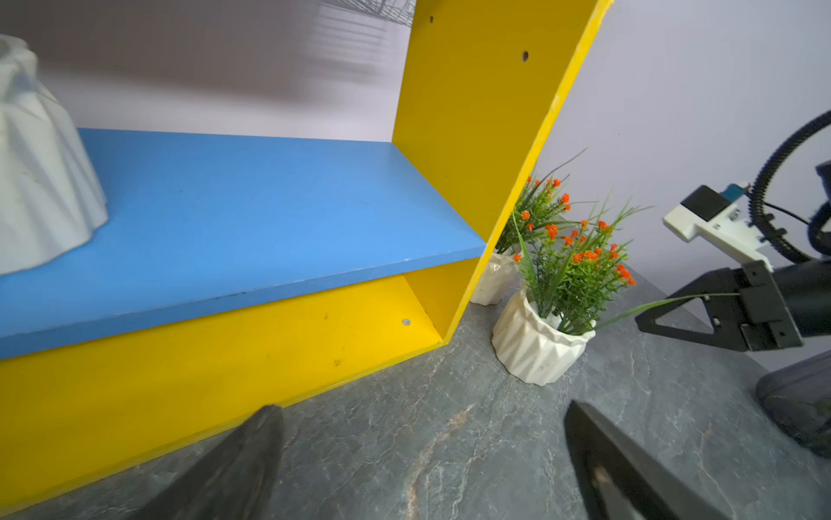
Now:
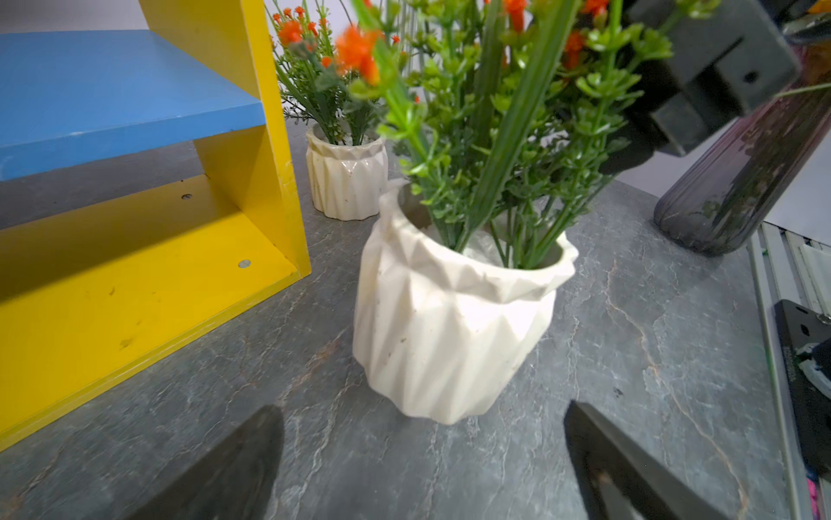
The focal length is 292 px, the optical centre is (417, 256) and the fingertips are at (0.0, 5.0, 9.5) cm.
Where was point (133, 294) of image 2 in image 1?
[339, 324]
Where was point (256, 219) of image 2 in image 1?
[418, 287]
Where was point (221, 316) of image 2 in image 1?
[389, 361]
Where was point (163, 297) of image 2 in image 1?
[356, 332]
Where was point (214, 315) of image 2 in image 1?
[385, 359]
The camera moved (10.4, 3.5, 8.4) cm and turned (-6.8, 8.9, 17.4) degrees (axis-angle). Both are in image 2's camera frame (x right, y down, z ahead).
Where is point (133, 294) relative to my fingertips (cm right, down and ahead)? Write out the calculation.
Same point in image 1: (339, 324)
Lens distortion: small
Corrected for the turn = (339, 324) rotated by (6.8, -8.9, -17.4) degrees = (311, 319)
Parallax in x = 311 - 133 = 178 px
Pixels from centre = 311 - 417 = -106 px
Depth = (focal length * move right - pixels from centre * move ahead) / parallax = (292 * 10.4 - (-106) * 8.4) / 178 = (3036.8 - (-890.4)) / 178 = 3927.2 / 178 = 22.1 cm
Right of the camera: about -21.7 cm
Down from the camera: about 2.7 cm
From the fingertips = (right, down, depth) - fingertips = (-21.7, 2.7, 22.1) - (0.0, 5.0, 9.5) = (-21.7, -2.3, 12.6) cm
Would closing now pinch that exact spot? no
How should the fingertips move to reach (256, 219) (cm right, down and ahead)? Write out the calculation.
Same point in image 1: (418, 287)
Lens distortion: small
Corrected for the turn = (418, 287) rotated by (6.8, -8.9, -17.4) degrees = (377, 258)
Parallax in x = 377 - 256 = 121 px
Pixels from centre = 377 - 417 = -40 px
Depth = (focal length * move right - pixels from centre * move ahead) / parallax = (292 * 10.4 - (-40) * 8.4) / 121 = (3036.8 - (-336)) / 121 = 3372.8 / 121 = 27.9 cm
Right of the camera: about -15.5 cm
Down from the camera: about -3.4 cm
From the fingertips = (right, down, depth) - fingertips = (-15.5, -3.4, 27.9) - (0.0, 5.0, 9.5) = (-15.5, -8.4, 18.4) cm
Would closing now pinch that exact spot? no
